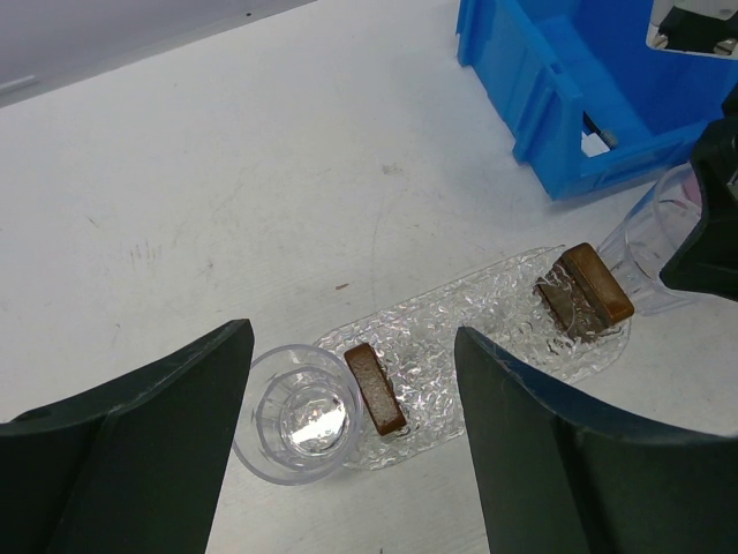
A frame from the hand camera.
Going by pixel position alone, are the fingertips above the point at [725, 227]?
no
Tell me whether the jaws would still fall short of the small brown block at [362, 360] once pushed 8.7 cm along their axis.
no
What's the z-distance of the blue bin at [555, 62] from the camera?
34.0 cm
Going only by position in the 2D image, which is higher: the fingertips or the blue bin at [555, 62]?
the blue bin at [555, 62]
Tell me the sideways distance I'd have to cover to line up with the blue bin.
right 14.4 cm
